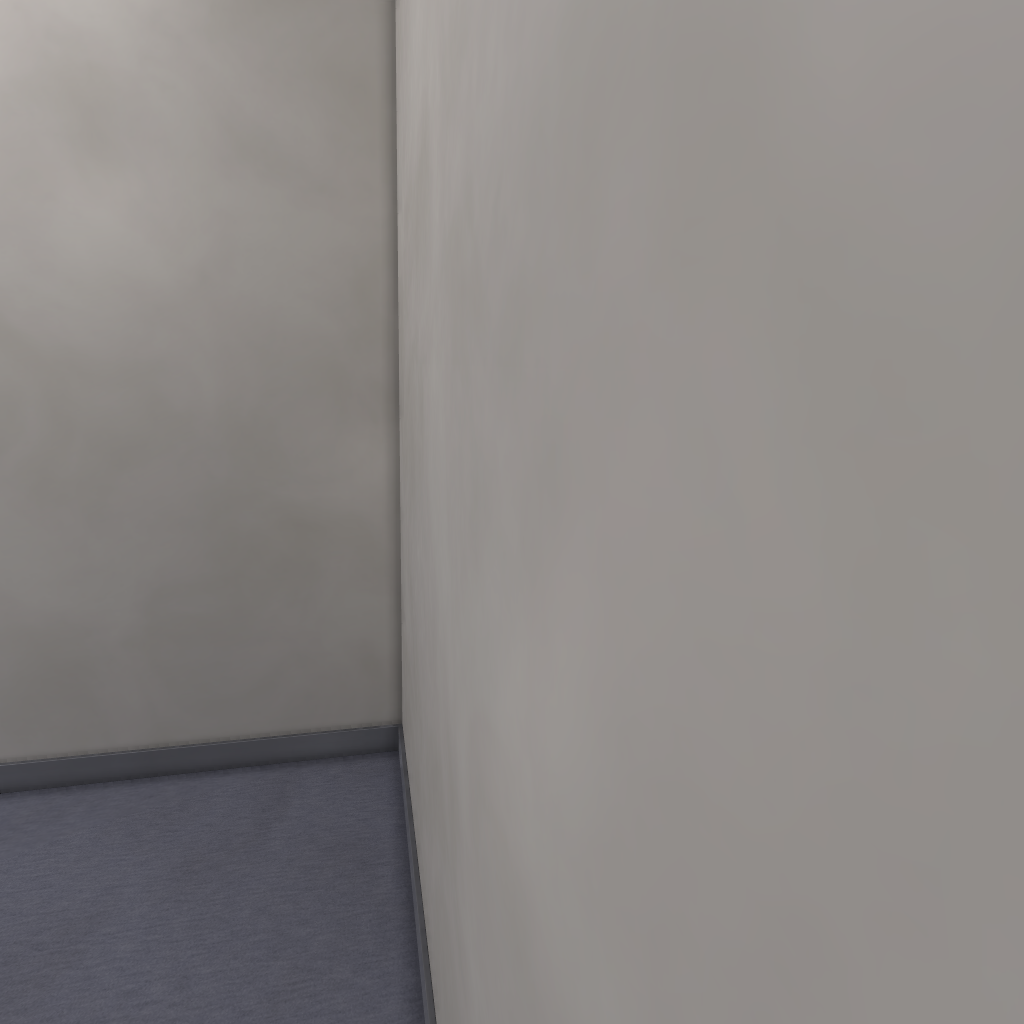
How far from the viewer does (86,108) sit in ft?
4.30

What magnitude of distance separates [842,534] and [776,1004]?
114mm

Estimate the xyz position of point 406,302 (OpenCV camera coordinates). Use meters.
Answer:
(-0.214, -0.426, 1.269)

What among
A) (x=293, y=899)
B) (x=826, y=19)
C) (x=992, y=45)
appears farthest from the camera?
(x=293, y=899)

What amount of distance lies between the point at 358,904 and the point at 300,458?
3.303ft

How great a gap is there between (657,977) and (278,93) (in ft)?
5.55

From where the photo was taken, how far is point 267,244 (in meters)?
1.44

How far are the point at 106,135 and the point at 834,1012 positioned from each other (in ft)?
5.80

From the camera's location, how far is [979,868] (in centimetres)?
9.7

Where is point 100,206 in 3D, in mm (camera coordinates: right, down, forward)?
(-892, -662, 1355)

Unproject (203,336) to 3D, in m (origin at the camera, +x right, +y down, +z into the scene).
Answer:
(-0.719, -0.409, 1.457)

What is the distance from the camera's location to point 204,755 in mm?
1673

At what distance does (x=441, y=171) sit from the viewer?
0.70 meters

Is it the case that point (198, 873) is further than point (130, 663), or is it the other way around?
point (130, 663)

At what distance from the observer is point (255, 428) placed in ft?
5.01

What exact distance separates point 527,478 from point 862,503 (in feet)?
0.82

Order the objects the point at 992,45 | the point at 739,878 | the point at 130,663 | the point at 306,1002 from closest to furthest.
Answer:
1. the point at 992,45
2. the point at 739,878
3. the point at 306,1002
4. the point at 130,663

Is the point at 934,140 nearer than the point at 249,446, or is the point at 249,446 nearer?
the point at 934,140

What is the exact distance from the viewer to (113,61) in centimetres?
130.3

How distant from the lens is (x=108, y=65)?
4.275ft

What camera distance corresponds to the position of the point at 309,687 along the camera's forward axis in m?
1.71

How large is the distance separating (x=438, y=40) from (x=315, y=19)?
36.74 inches

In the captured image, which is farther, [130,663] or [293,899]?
[130,663]
